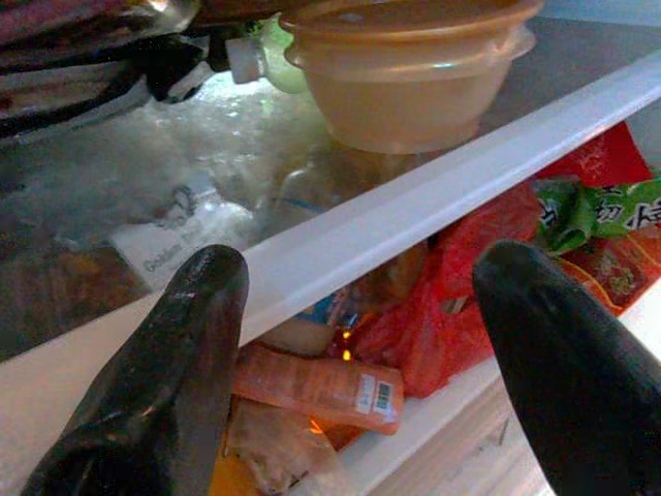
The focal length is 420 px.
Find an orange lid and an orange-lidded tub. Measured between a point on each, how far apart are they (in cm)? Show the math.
Orange lid: pixel (338, 20), depth ≈ 20.3 cm
Orange-lidded tub: pixel (405, 74), depth ≈ 19.2 cm
Offset in the image plane ≈ 4.4 cm
Depth offset = 20.3 - 19.2 = 1.1 cm
Total distance = sqrt(offset in the image plane^2 + depth offset^2) = sqrt(4.4^2 + 1.1^2) = 4.5 cm
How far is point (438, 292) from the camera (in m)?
0.336
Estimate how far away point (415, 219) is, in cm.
18.9
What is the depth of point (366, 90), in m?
0.202
